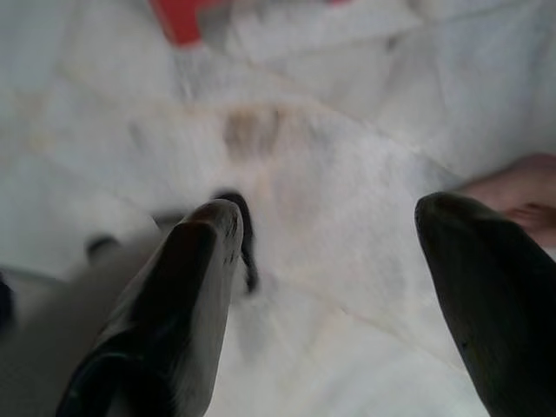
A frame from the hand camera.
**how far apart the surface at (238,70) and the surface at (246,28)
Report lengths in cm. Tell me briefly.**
The distance separating the surface at (238,70) and the surface at (246,28) is roughly 7.3 centimeters.

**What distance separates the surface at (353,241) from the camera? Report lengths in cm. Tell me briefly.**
The surface at (353,241) has a depth from the camera of 63.9 centimeters.

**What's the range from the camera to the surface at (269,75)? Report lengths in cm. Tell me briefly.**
The surface at (269,75) lies at roughly 61.8 centimeters from the camera.

